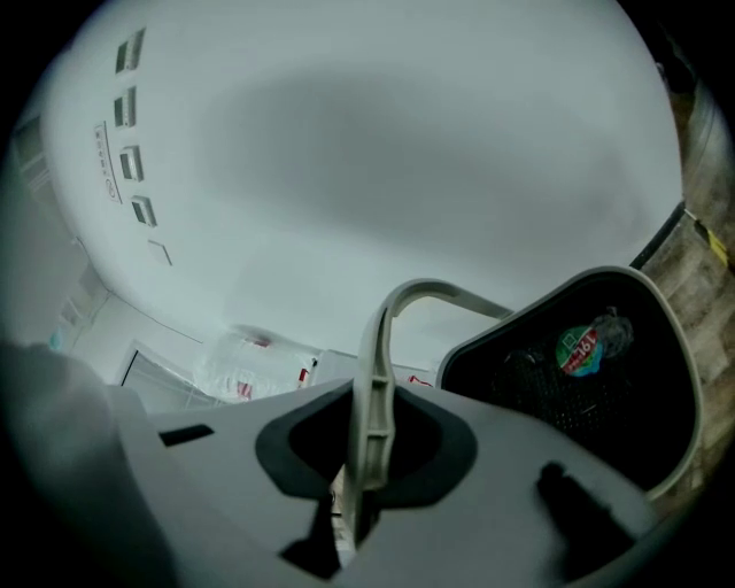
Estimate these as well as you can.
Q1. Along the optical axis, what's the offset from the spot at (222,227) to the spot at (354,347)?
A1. 312 mm

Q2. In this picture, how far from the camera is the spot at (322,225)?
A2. 244 mm

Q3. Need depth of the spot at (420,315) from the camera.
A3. 400 mm

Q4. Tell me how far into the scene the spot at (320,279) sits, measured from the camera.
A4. 329 mm

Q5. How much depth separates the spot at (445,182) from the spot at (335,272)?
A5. 128 mm

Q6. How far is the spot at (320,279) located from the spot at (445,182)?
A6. 263 mm

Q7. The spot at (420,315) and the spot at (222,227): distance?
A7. 448 mm

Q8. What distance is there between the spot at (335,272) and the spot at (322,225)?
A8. 94 mm

